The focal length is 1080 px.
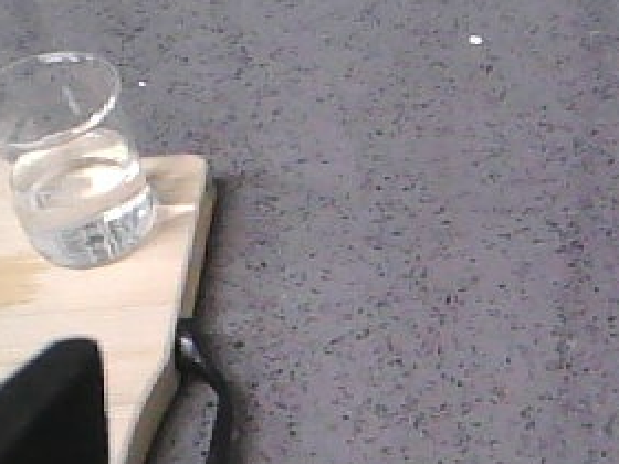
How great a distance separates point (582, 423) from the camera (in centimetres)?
33.5

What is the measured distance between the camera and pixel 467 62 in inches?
18.78

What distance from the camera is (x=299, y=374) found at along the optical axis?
367mm

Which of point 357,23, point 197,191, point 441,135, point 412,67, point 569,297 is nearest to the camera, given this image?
point 569,297

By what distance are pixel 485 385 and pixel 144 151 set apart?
7.47 inches

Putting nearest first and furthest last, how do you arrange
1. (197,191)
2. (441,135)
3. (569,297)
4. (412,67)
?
(569,297) → (197,191) → (441,135) → (412,67)

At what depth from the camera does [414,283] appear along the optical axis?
1.269 ft

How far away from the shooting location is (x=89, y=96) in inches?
14.58

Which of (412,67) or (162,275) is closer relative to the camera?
(162,275)

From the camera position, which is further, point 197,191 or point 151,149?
point 151,149

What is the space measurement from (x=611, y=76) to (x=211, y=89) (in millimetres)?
178

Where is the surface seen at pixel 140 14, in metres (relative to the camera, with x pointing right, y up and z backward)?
(-0.083, 0.108, -0.544)

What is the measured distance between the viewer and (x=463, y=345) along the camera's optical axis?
0.364 m

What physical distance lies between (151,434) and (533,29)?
0.255 meters

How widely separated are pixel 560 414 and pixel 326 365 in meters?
0.079

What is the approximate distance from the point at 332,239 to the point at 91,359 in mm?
298

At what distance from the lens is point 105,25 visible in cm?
53.9

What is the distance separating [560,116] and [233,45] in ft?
0.532

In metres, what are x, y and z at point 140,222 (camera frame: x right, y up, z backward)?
(-0.059, 0.004, -0.395)

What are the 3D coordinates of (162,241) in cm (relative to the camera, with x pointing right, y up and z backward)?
(-5.1, -0.3, -39.7)

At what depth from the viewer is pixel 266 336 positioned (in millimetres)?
381

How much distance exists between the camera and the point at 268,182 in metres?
0.438
